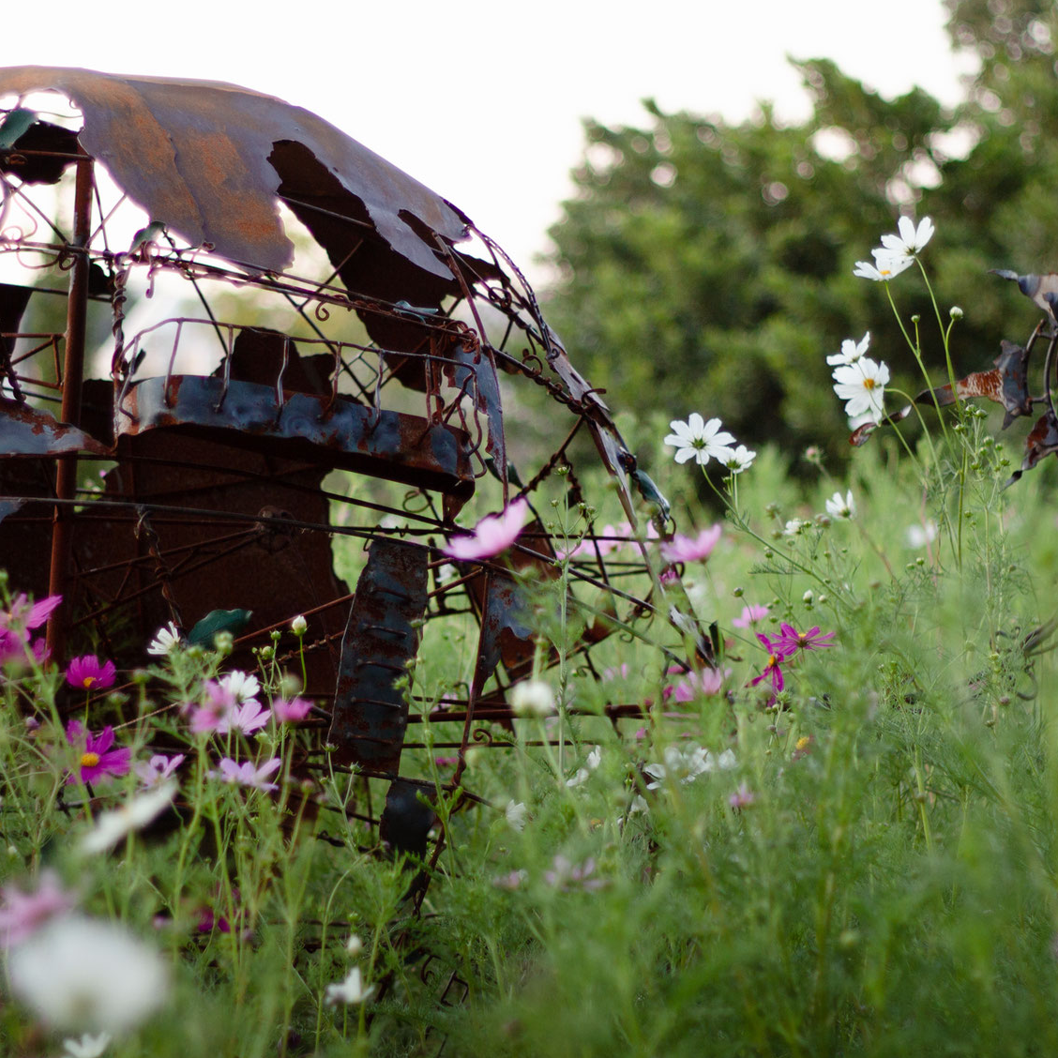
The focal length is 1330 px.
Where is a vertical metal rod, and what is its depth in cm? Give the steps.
Pixel: (69, 406)
Endpoints: (54, 657), (84, 158)
Apparent size = √((84 − 54)² + (657 − 158)²) = 500 px
Actual size ≈ 56.0 cm
Distance = focal length × actual size / apparent size = 1330 × 56.0 / 500 = 149.0 cm
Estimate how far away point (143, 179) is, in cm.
118.5
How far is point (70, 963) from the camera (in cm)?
66.5
